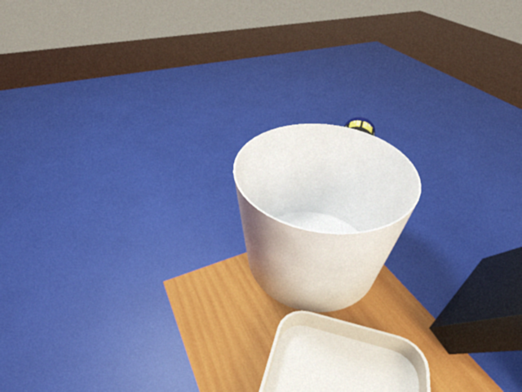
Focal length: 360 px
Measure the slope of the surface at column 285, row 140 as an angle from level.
Approximately 85 deg
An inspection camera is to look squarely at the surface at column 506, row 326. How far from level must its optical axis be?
Approximately 0 deg
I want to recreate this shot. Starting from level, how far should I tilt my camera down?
Approximately 40 deg
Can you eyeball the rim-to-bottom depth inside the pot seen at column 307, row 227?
Approximately 14.4 cm
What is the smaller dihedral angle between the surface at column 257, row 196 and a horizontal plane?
Approximately 84 deg
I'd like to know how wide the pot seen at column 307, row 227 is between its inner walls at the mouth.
Approximately 20.2 cm
